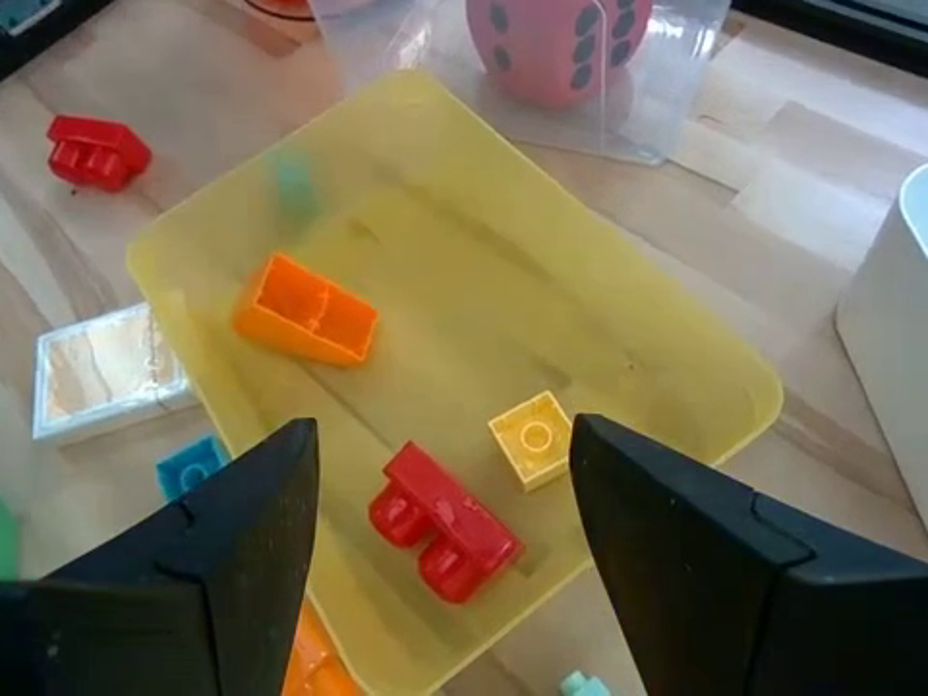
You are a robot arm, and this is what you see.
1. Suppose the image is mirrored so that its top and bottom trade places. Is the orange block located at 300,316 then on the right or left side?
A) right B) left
B
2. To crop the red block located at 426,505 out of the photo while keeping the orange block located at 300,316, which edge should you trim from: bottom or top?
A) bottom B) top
A
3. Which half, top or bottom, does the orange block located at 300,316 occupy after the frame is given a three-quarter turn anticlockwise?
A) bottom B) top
B
